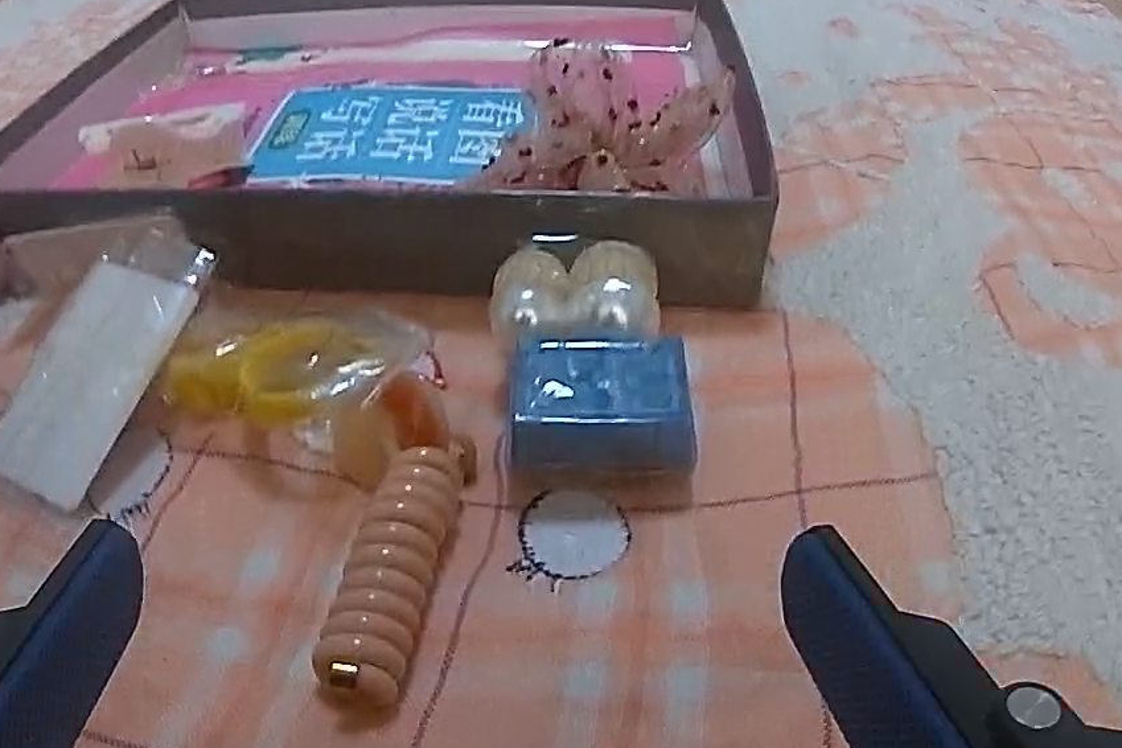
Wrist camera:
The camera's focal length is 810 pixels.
Relative to the blue case at column 590, row 405, tell me if the orange coil is right or left in the image.
Left.
In the picture, does the path from the orange coil to the blue case at column 590, row 405 go down or up?
Up.
Is the blue case at column 590, row 405 narrow enough to grasp if the fingers open to 60mm? Yes or no?
Yes.
In the robot's view, is the orange coil narrower than 30mm? Yes or no?
Yes.
